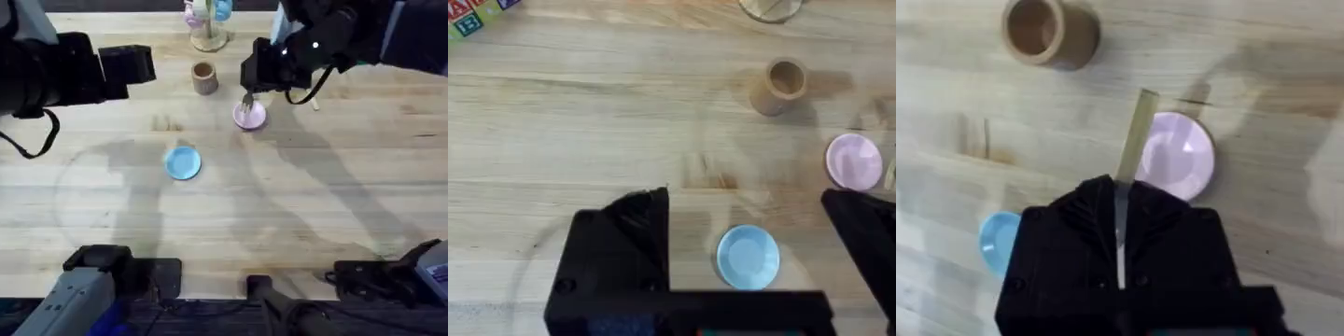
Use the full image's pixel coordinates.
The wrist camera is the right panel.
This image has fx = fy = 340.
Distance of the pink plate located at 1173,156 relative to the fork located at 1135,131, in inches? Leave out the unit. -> 4.6
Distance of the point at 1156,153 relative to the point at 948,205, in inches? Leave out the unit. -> 10.1
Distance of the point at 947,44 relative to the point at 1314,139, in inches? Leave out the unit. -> 14.4
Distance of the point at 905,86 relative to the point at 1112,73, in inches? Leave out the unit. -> 10.0
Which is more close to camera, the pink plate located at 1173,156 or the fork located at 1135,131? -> fork
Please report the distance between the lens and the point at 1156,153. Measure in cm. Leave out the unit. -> 30.0
